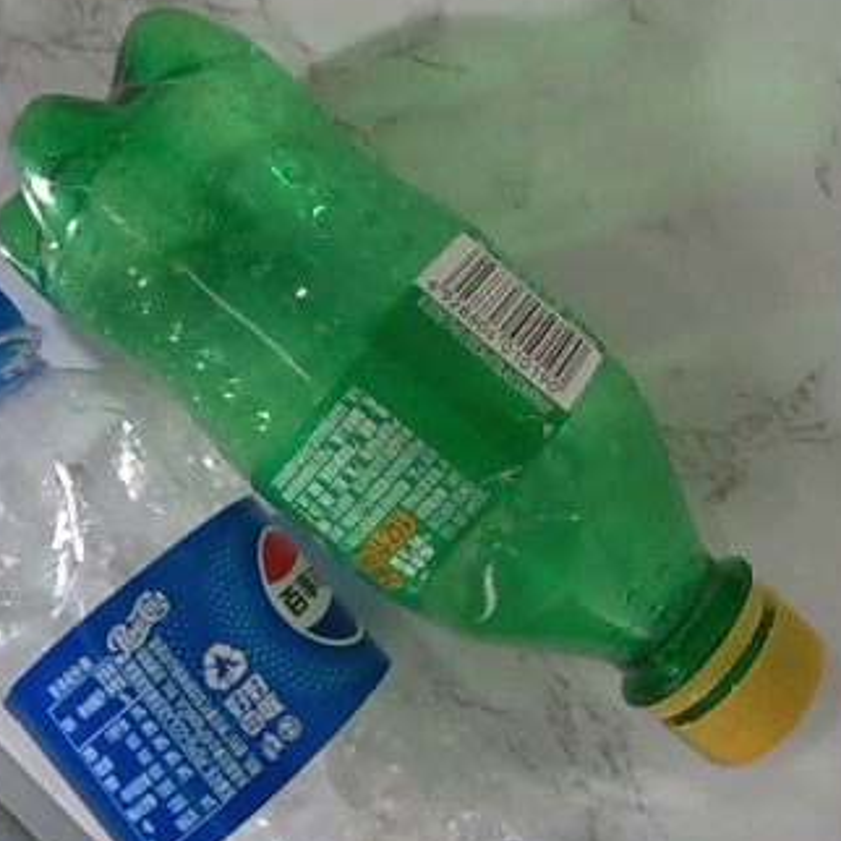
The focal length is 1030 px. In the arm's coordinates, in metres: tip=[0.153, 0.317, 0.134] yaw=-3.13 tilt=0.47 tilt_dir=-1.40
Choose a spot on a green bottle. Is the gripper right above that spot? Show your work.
Green bottle: at (366, 398)
Going straight down, the gripper lands at: (461, 550)
Gap right in the image ≈ -0.015 m
Gap up in the image ≈ 0.023 m
Image right, in the arm's axes = (cos(yaw), sin(yaw)) = (cos(-3.13), sin(-3.13)) = (-1.000, -0.012)
Image up, in the arm's axes = (-sin(yaw), cos(yaw)) = (0.012, -1.000)
Move = gap right · image right + gap up · image up = -0.015 · (-1.000, -0.012) + 0.023 · (0.012, -1.000) = (0.015, -0.023) m
New position = tip + move = (0.153, 0.317) + (0.015, -0.023) = (0.168, 0.294) m
Distance to move = √(0.015² + (-0.023)²) = 0.027 m
Lined up (within 0.02 m)? 0.027 ≥ 0.02, so no
